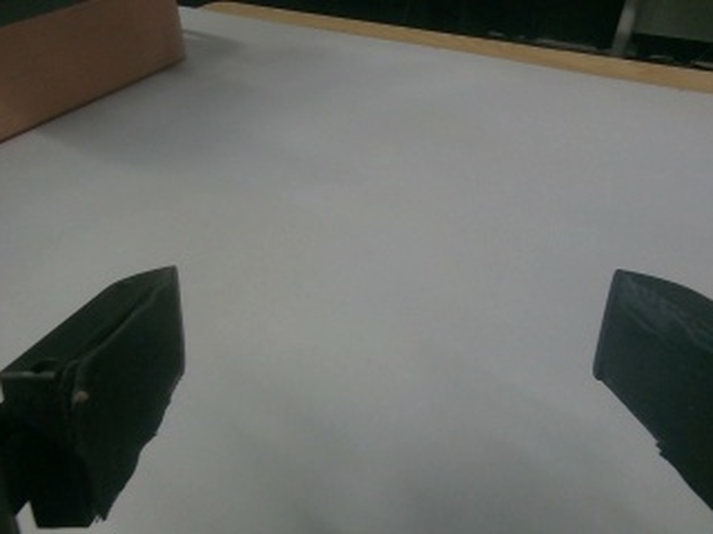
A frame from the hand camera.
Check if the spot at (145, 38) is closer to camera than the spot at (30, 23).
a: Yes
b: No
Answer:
b
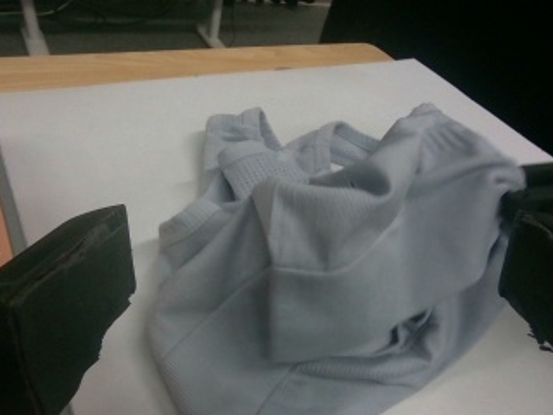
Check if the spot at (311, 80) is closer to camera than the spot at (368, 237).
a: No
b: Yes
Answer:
a
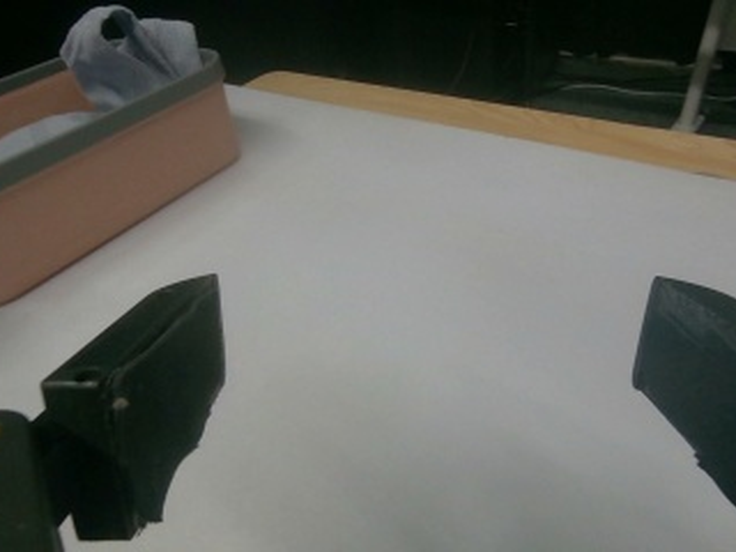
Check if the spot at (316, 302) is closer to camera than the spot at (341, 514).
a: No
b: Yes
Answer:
a
